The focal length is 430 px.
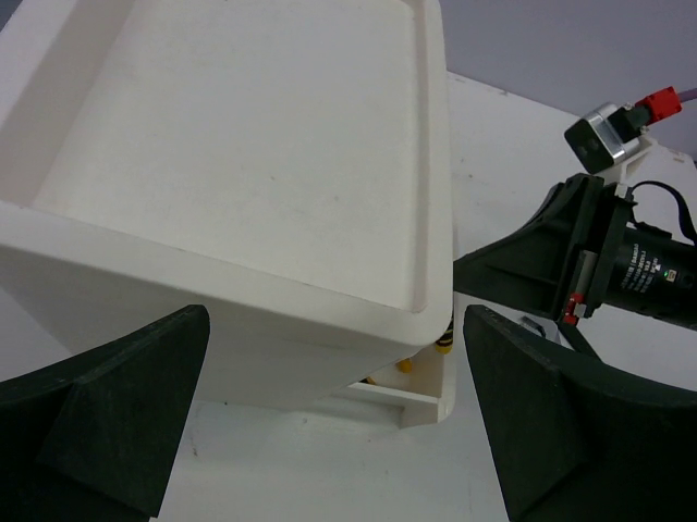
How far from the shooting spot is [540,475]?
91 millimetres

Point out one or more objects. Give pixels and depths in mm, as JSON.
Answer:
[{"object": "drawer", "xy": [419, 397], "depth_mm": 357}]

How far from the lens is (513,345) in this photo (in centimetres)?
10.5

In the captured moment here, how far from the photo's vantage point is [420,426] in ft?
1.39

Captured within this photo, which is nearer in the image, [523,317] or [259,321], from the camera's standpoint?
[259,321]

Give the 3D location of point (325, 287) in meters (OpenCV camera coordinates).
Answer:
(-0.012, 0.009, 0.188)

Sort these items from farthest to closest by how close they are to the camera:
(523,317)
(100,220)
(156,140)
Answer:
1. (523,317)
2. (156,140)
3. (100,220)

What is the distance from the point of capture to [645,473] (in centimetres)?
6.1

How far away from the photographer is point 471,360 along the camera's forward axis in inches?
5.66

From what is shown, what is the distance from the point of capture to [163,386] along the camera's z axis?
0.12 m

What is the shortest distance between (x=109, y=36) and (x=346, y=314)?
175 mm

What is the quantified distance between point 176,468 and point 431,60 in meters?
0.36

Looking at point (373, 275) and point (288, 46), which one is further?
point (288, 46)

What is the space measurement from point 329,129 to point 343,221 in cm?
5.6

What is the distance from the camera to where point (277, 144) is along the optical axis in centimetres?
21.2

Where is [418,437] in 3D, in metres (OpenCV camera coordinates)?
(0.067, 0.169, 0.419)

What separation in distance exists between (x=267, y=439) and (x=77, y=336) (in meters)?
0.20

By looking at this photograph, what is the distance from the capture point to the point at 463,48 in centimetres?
65.8
